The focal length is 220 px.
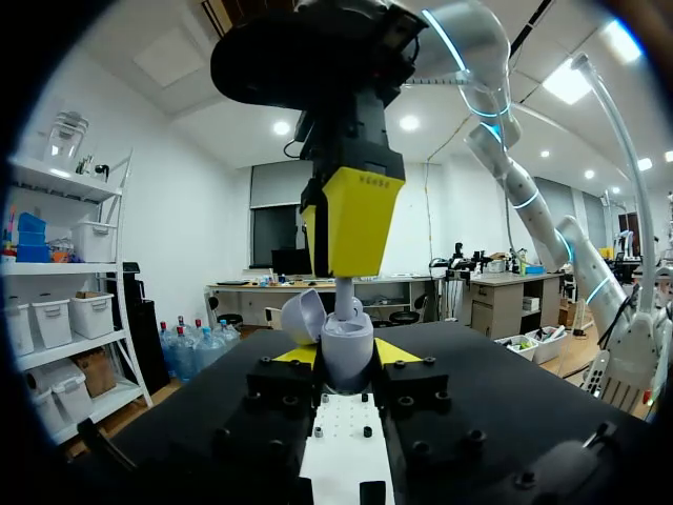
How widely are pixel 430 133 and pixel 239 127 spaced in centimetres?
222.6

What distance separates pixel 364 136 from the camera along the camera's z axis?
73 mm

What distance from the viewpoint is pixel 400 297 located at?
2792 millimetres

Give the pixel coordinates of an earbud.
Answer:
(344, 300)

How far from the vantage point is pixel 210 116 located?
1564 millimetres

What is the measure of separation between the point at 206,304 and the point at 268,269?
1019mm

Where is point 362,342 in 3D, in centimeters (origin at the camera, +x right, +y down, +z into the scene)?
(0.6, 3.4, 8.5)

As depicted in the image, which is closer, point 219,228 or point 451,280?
point 451,280

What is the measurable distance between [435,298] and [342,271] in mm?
2764

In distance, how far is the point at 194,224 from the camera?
2.088 metres

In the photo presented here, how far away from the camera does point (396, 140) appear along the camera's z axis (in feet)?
8.164

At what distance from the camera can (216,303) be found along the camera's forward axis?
209.5 centimetres

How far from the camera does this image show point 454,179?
273.1 cm

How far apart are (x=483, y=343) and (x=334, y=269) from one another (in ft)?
1.777

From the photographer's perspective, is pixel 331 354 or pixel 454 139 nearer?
pixel 331 354

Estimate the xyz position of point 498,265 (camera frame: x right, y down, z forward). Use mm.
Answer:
(1923, 111, 2320)

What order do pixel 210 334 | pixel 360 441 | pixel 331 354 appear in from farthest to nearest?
pixel 210 334 > pixel 360 441 > pixel 331 354

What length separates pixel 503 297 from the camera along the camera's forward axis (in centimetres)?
147.6
